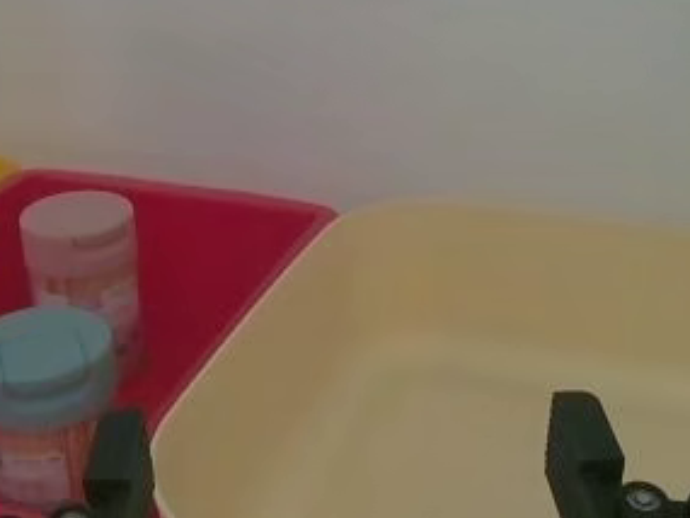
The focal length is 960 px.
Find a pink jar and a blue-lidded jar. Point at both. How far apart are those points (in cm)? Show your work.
Pink jar: at (78, 233), depth ≈ 39.8 cm
Blue-lidded jar: at (39, 366), depth ≈ 30.5 cm
Gap across the image ≈ 4.4 cm
Depth gap = 39.8 − 30.5 = 9.3 cm
Distance = √(gap across the image² + depth gap²) = √(4.4² + 9.3²) = 10.3 cm
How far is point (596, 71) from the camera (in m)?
0.462
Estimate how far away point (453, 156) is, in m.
0.502
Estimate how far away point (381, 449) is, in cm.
39.9
